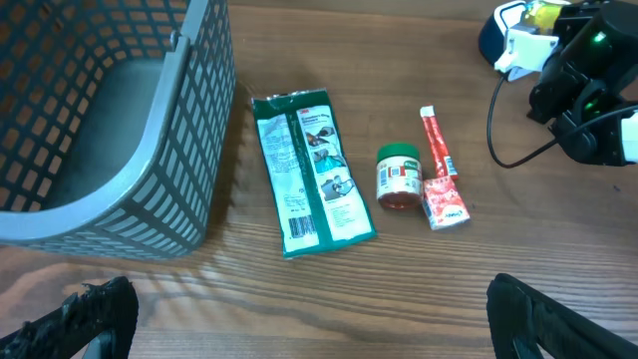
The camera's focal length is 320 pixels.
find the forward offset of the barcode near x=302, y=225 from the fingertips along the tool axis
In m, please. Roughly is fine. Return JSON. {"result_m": 0.32}
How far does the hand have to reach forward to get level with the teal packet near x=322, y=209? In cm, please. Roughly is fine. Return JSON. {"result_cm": 35}
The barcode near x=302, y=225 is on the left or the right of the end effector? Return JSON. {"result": "left"}
